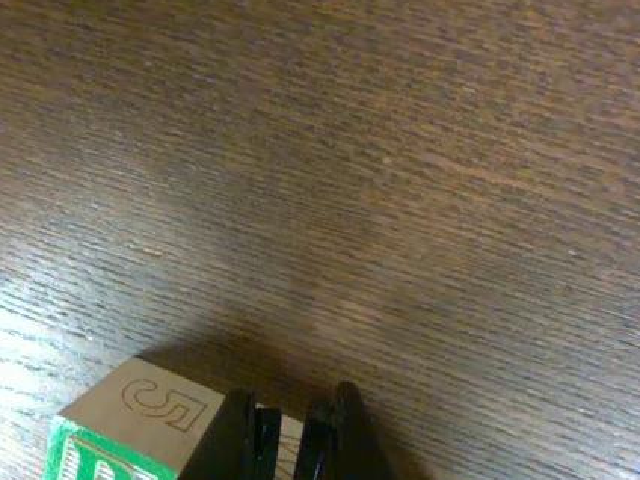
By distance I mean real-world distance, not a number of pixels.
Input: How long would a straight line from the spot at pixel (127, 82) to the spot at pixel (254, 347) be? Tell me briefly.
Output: Close to 0.072 meters.
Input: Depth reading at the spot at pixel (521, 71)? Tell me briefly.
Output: 0.100 meters.
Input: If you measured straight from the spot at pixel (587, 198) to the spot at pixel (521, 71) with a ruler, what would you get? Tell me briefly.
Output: Close to 0.028 meters.
